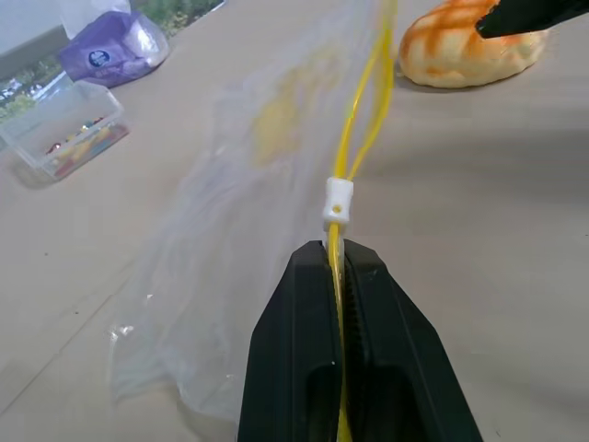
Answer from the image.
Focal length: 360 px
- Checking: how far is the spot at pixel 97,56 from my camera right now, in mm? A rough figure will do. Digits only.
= 470
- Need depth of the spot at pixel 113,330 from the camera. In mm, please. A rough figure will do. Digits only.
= 173
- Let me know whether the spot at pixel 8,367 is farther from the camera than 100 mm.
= yes
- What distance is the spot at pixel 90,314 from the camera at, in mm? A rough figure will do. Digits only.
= 186
